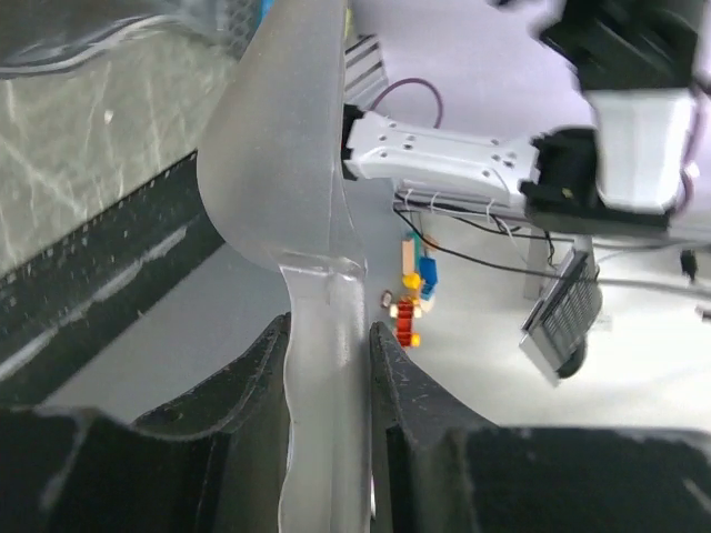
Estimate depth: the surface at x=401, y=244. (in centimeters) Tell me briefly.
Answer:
The camera is 99.6 cm from the surface at x=401, y=244.
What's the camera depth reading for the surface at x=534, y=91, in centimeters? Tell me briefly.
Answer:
70.0 cm or so.
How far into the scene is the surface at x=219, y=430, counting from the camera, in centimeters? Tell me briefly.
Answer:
6.4 cm or so.
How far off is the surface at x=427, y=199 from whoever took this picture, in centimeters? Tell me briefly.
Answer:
The surface at x=427, y=199 sits about 90.0 cm away.
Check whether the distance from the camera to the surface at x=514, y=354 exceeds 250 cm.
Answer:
no
